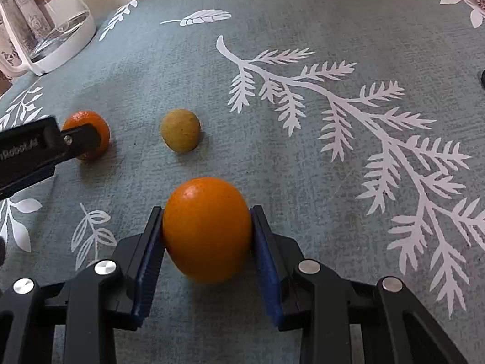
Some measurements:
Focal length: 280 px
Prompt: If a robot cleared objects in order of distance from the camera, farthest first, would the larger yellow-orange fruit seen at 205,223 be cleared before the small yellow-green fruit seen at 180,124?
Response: No

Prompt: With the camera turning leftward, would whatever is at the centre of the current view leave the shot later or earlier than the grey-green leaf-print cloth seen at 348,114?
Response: Later

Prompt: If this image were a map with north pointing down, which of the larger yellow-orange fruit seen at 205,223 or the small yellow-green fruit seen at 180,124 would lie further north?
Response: The larger yellow-orange fruit

